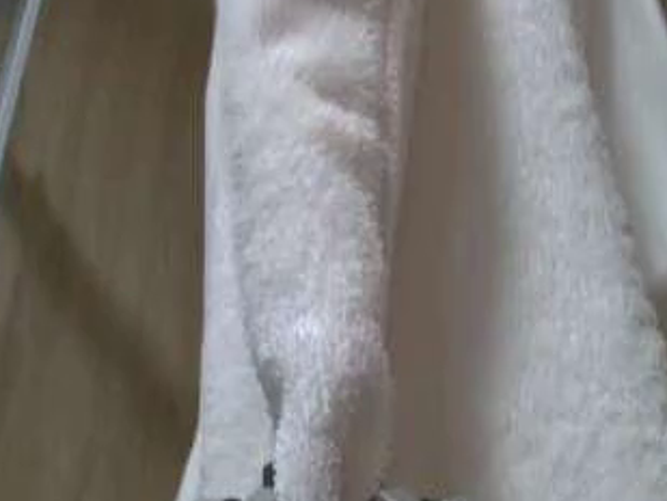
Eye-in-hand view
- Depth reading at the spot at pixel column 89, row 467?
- Maybe 0.91 meters.
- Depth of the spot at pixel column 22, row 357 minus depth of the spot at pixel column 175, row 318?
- Around -0.15 meters, I think.
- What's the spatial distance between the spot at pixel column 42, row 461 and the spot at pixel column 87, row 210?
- It comes to 0.28 meters.
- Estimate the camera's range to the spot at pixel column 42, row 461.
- Somewhere near 0.88 meters.
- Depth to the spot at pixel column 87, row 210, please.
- Estimated at 1.01 meters.
